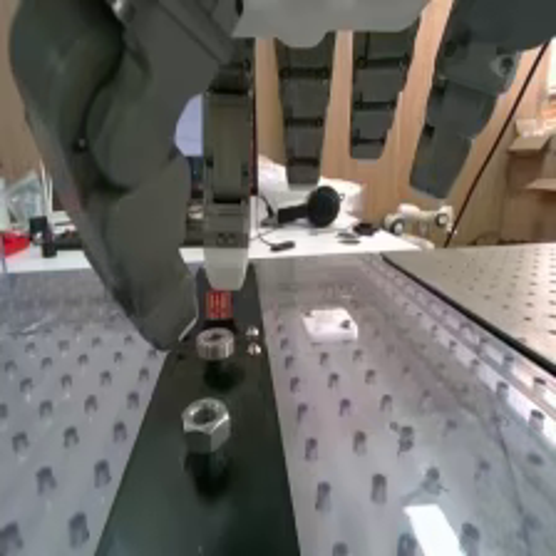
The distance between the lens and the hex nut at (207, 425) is 135 millimetres.
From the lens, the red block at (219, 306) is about 261 millimetres away.
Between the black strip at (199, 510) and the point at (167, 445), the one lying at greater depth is the point at (167, 445).
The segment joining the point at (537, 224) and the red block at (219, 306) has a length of 3212 millimetres.
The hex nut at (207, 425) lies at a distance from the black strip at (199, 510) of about 23 millimetres.
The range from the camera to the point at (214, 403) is 146 millimetres.
